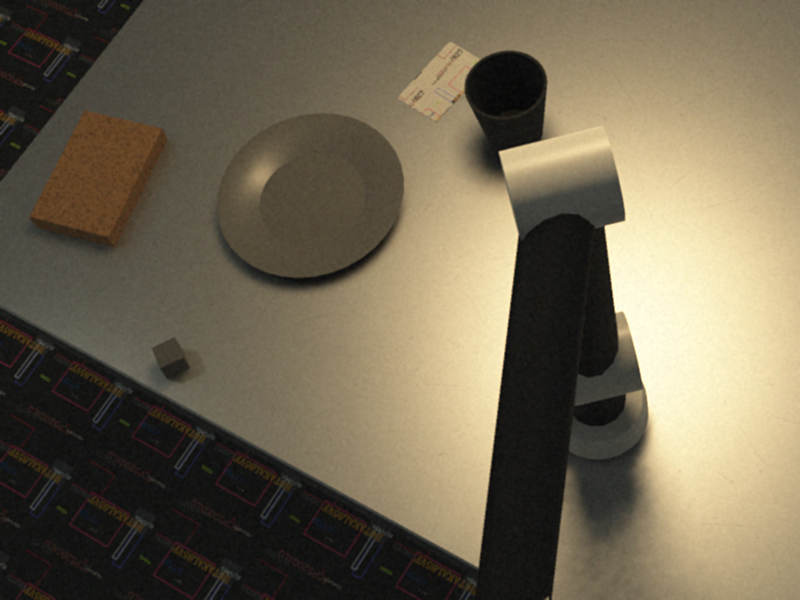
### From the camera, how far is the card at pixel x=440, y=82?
The card at pixel x=440, y=82 has a depth from the camera of 5.6 feet.

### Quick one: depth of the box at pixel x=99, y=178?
The estimated depth of the box at pixel x=99, y=178 from the camera is 5.6 feet.

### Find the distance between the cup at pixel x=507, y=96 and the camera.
The distance from the camera to the cup at pixel x=507, y=96 is 5.5 feet.

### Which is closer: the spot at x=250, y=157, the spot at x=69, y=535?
Of the spot at x=250, y=157 and the spot at x=69, y=535, the lower depth value goes to the spot at x=250, y=157.

